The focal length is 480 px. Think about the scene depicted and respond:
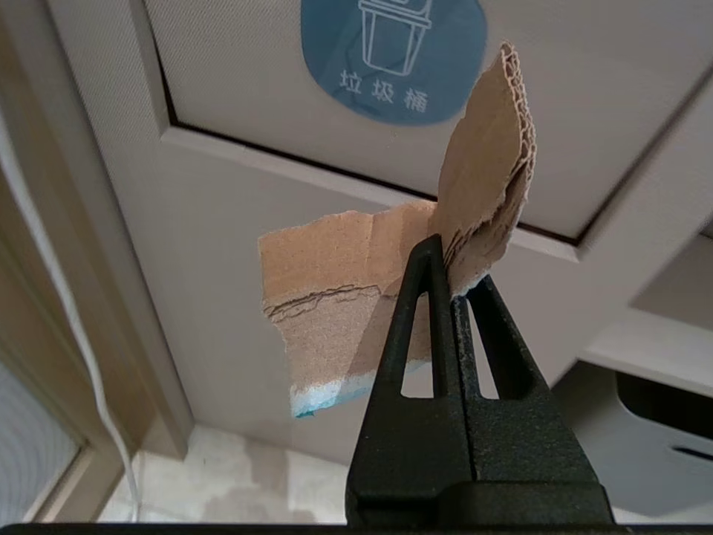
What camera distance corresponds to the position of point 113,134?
35.4cm

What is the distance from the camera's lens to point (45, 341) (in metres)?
0.53

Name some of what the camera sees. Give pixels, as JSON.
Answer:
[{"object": "torn cardboard scrap", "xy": [341, 289]}]

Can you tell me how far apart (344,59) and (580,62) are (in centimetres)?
12.1

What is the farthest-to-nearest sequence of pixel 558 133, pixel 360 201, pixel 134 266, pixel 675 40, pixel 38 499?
pixel 38 499 → pixel 134 266 → pixel 360 201 → pixel 558 133 → pixel 675 40

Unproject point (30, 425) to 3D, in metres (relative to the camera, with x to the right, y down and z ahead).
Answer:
(-0.370, 0.180, 0.579)

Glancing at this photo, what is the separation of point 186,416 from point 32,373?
23.9 cm

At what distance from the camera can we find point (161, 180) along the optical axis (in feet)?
1.23

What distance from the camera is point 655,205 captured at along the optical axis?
0.26 m

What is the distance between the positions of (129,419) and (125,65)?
527mm

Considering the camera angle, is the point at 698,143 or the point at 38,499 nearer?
the point at 698,143

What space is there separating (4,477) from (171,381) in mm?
189

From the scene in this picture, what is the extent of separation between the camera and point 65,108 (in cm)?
33.9

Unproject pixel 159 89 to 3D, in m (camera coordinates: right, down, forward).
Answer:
(-0.124, -0.112, 0.317)

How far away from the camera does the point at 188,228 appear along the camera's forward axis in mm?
409

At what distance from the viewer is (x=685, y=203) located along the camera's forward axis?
0.25 metres

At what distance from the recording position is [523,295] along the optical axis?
1.137 ft

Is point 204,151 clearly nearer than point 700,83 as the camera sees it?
No
